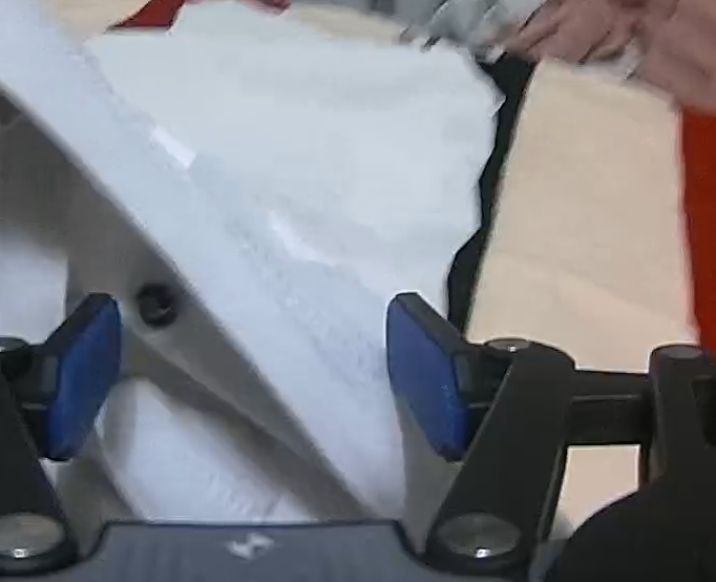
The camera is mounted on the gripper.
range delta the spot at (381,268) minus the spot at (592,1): -733 millimetres
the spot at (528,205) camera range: 410 millimetres
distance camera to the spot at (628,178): 466 millimetres
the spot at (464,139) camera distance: 426 millimetres
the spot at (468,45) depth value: 1160 millimetres
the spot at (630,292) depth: 371 millimetres
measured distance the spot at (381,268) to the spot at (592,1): 905 millimetres
